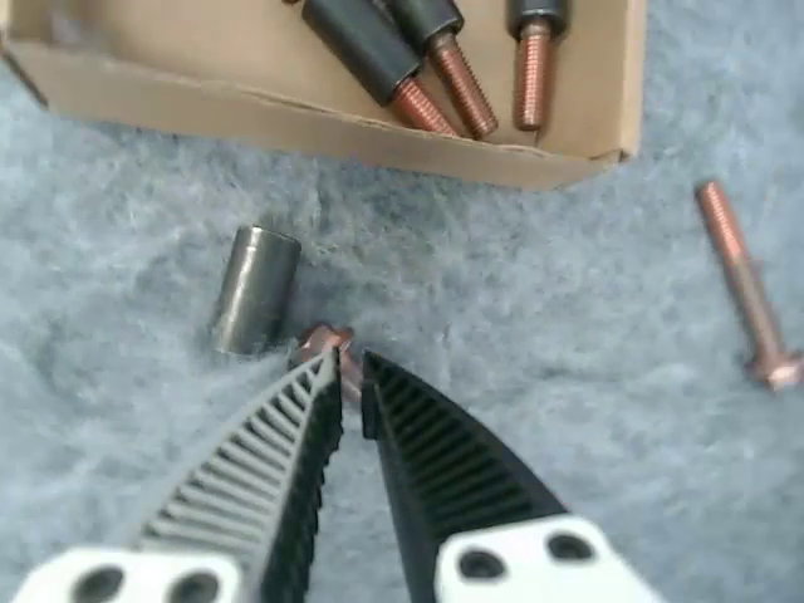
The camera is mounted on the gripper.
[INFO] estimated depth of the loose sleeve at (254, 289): 13.8 cm
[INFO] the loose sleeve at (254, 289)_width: 1.6 cm
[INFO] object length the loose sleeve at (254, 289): 3.2 cm
